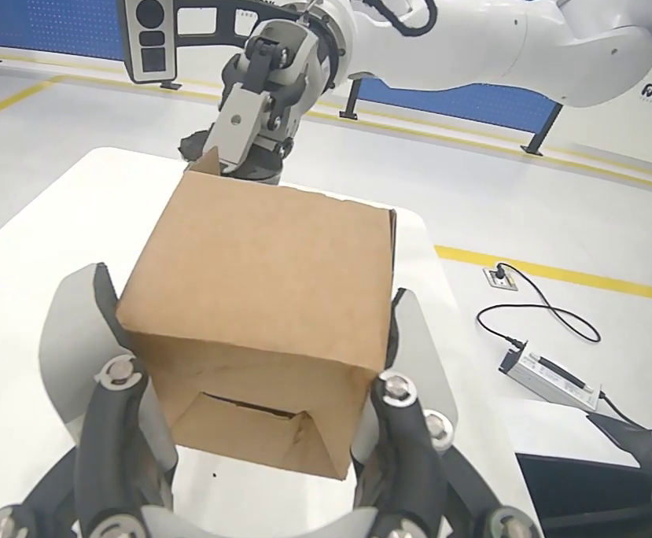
Could you tell me how far apart pixel <438, 305> and the single brown carton at <286, 244> really are, in m? Number only.
Answer:
0.43
Which one's nearer, pixel <571, 156> or the single brown carton at <286, 244>?
Answer:
single brown carton at <286, 244>
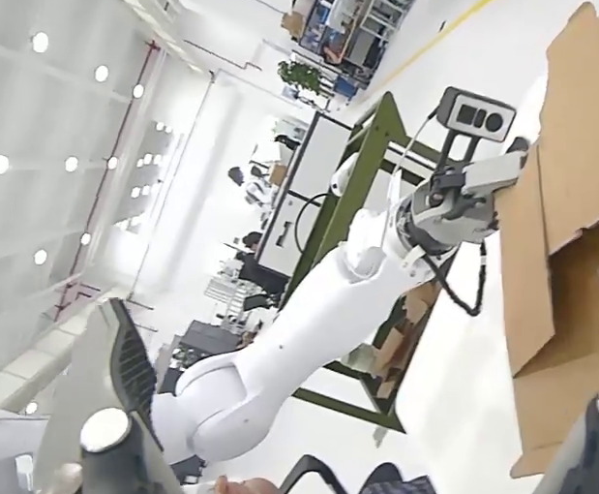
Could you tell me how far apart pixel <9, 469> and the carton at <598, 204> really are, in m? Number only.
Answer:
0.57
Which one's nearer, pixel <585, 167> or pixel <24, 169>?
Answer:
pixel <585, 167>
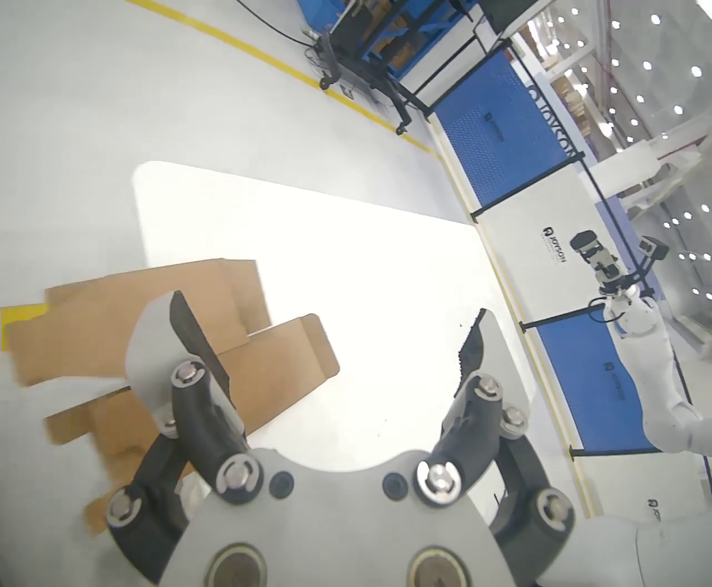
Could you tell me how far apart pixel <365, 129> and pixel <418, 73> really are, in m? Number only.
Answer:
1.49
Which one's nearer, pixel <120, 204> or pixel <230, 417>?
Answer:
pixel <230, 417>
